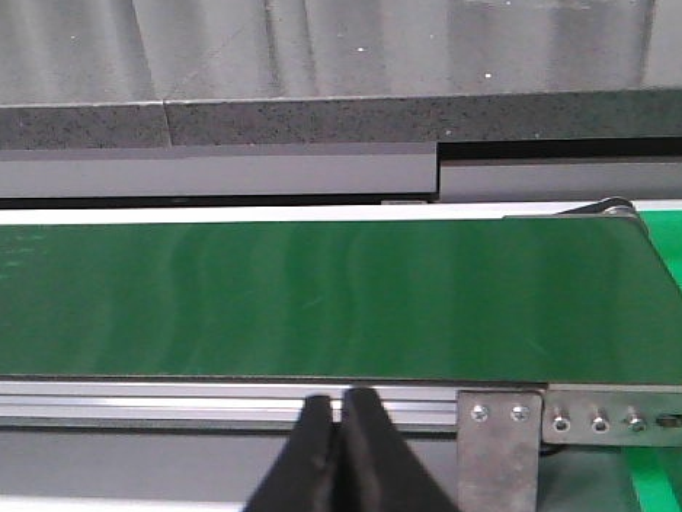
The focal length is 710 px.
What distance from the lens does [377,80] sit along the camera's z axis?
60.1 cm

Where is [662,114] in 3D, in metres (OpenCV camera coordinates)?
(0.241, -0.106, 0.543)

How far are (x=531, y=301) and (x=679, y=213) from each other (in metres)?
0.22

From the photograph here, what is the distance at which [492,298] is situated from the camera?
13.55 inches

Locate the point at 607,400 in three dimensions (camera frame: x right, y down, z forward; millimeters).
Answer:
(103, 56, 281)

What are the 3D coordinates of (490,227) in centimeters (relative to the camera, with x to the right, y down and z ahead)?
(8.5, -1.6, 40.7)

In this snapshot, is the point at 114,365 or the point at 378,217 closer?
the point at 114,365

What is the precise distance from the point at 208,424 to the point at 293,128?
1.034 ft

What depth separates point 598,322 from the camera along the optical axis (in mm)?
322

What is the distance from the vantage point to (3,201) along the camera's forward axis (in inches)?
25.67

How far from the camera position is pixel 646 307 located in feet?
1.08

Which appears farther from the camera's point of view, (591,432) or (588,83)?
(588,83)

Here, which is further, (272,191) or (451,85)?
(272,191)

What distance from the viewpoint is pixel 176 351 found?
319mm

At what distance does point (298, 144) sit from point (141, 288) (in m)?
0.26

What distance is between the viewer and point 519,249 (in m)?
0.38

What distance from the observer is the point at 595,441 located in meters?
0.29

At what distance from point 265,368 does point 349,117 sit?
0.31 metres

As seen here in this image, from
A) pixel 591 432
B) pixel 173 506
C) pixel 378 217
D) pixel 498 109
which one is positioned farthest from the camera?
pixel 378 217

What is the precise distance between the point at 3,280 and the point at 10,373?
0.295 feet

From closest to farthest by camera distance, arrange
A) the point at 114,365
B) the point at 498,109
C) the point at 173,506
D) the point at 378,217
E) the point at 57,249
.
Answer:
the point at 114,365
the point at 173,506
the point at 57,249
the point at 498,109
the point at 378,217

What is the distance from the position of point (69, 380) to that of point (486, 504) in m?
0.19

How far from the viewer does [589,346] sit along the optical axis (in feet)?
1.00
